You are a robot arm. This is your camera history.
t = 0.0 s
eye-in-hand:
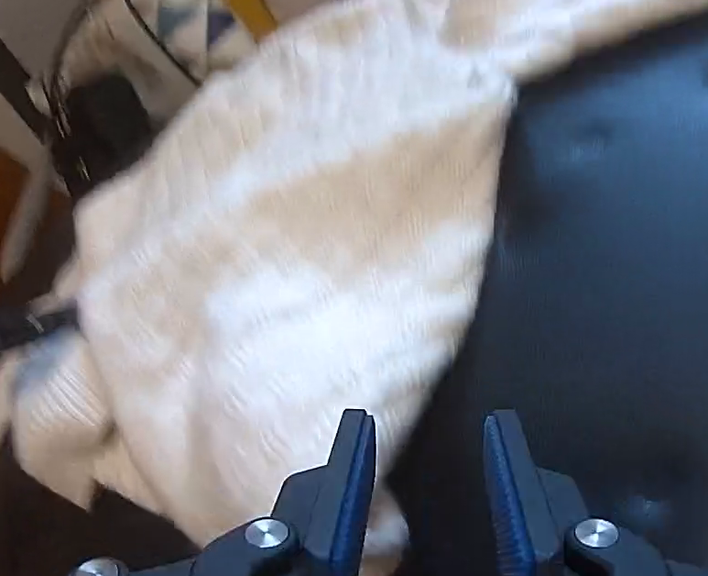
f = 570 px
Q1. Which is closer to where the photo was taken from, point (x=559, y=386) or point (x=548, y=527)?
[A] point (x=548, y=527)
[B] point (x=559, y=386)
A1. A

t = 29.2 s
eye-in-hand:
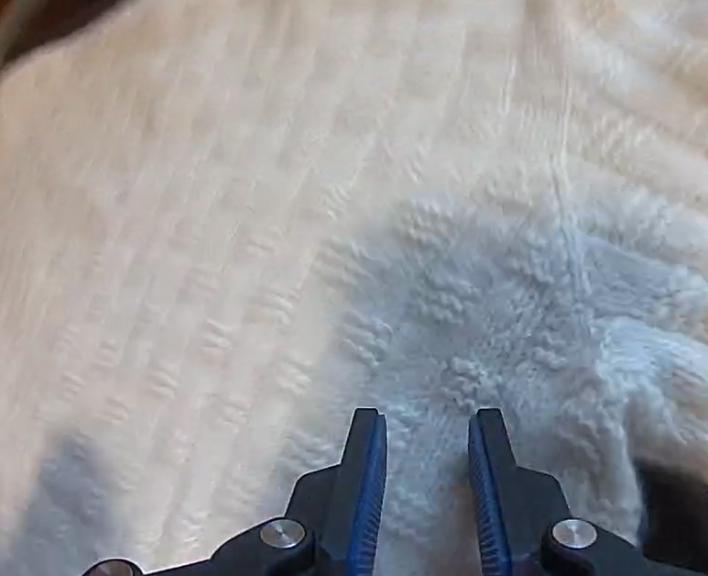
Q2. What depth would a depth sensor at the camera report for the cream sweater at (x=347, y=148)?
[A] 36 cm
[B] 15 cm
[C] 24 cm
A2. B

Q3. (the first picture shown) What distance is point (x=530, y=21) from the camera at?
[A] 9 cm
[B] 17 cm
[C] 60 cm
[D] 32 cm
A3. D

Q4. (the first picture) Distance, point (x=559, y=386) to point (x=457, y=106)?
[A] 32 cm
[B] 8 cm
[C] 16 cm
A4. C

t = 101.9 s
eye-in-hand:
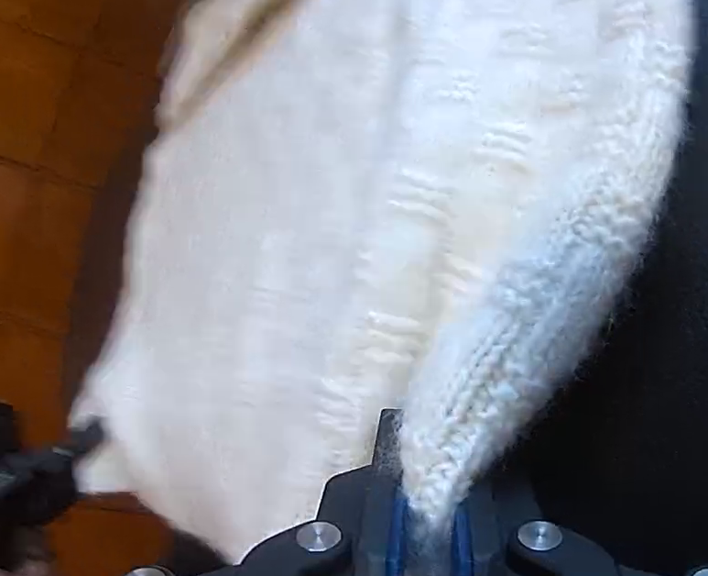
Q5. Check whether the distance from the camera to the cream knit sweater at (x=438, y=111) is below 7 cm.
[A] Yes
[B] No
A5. B

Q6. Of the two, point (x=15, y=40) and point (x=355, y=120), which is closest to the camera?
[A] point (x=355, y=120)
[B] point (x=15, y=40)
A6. A

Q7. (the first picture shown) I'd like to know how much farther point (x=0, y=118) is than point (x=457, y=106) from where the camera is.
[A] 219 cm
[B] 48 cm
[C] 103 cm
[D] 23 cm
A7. C

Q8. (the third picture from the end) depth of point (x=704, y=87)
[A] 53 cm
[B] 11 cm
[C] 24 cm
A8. C

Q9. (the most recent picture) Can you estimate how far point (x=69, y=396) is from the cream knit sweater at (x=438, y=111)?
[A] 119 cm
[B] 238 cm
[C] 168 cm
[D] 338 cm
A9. A

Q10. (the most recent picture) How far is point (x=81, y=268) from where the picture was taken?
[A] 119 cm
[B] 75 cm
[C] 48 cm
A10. A

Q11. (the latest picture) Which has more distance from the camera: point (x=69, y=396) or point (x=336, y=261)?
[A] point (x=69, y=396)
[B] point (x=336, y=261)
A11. A

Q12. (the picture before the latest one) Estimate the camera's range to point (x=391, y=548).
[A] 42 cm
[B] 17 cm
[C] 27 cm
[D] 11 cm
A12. D

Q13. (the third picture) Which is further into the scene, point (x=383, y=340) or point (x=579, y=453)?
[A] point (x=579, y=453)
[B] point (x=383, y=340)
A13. B

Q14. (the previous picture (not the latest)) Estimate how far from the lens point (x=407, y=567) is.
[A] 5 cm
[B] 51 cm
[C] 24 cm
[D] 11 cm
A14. D

